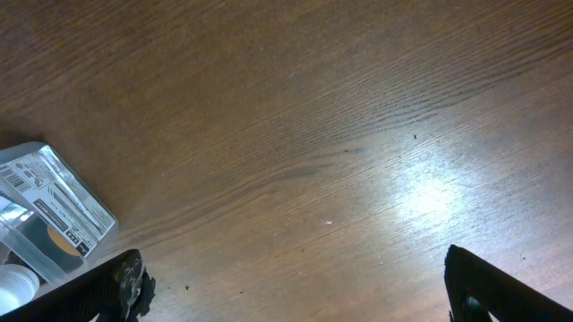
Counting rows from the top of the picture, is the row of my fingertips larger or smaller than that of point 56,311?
Smaller.
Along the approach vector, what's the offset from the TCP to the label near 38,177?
5.1 inches.
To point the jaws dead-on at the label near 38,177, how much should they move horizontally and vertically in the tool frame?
7.7 inches left and 1.4 inches down.
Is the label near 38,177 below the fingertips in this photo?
No.
